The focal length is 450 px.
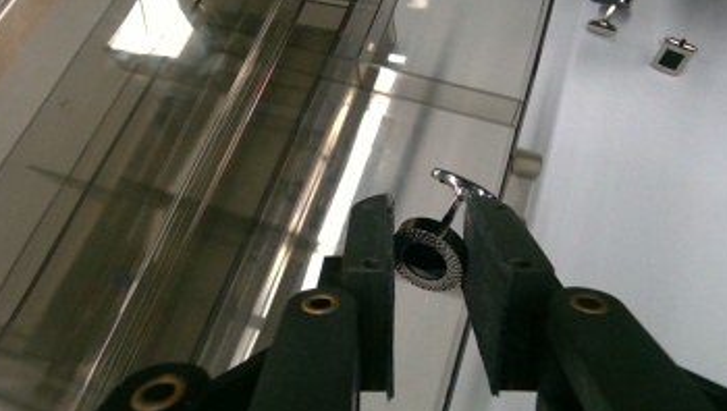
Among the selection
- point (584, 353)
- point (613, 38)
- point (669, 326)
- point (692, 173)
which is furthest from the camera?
point (613, 38)

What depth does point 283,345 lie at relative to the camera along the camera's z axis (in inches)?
2.53

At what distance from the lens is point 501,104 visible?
0.25m

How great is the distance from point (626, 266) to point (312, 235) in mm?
156

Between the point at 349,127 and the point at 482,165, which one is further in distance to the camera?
the point at 349,127

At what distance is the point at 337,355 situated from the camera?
2.44 inches

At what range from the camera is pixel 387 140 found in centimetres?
25.7

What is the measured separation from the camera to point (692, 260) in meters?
0.21

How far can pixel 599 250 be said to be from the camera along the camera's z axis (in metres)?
0.22

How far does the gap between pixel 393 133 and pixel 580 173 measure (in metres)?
0.10

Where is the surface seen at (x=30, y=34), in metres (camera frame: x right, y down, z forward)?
(-0.240, -0.124, 0.334)

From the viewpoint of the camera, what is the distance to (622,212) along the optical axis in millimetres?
221

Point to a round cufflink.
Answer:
[424,256]

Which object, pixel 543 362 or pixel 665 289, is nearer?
pixel 543 362

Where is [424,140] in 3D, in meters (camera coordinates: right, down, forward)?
(0.035, -0.037, 0.253)

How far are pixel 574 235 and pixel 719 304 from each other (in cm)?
6.9

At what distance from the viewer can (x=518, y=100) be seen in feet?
0.83

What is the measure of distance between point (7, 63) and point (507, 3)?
34.6 cm
